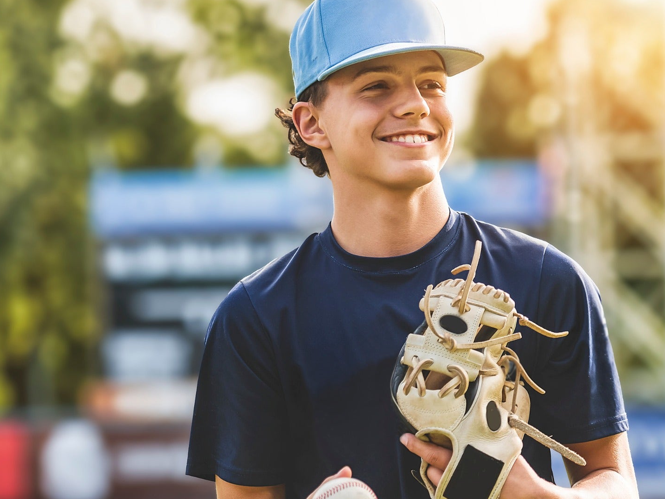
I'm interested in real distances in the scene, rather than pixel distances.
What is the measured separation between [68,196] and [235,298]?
109ft

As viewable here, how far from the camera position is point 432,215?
2374 millimetres

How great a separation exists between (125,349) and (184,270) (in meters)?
1.48

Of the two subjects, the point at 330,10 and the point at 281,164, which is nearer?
the point at 330,10

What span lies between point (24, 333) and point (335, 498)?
35.2 metres

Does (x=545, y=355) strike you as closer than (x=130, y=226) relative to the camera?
Yes

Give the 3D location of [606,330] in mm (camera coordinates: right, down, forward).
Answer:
(520, 153, 2369)

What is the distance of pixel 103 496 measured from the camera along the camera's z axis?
18.1 meters

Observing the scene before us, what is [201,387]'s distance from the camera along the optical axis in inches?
94.7

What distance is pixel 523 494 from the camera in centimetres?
204

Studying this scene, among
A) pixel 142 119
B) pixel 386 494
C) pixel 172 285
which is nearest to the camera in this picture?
pixel 386 494

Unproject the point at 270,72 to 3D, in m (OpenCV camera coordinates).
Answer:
(-1.73, -5.00, 36.00)

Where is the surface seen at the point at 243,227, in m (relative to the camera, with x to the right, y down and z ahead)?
(-1.34, -0.33, 19.12)

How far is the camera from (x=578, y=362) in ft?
7.39

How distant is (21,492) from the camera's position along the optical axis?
1814 cm

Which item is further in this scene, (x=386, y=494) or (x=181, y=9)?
(x=181, y=9)

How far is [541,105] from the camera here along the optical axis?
4530cm

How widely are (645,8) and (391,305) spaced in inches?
1174

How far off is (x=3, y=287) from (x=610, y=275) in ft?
52.6

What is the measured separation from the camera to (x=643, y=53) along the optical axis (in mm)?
41359

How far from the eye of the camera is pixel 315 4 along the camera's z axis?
94.9 inches

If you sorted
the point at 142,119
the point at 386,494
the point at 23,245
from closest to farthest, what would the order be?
1. the point at 386,494
2. the point at 23,245
3. the point at 142,119

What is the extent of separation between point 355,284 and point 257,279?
0.66ft
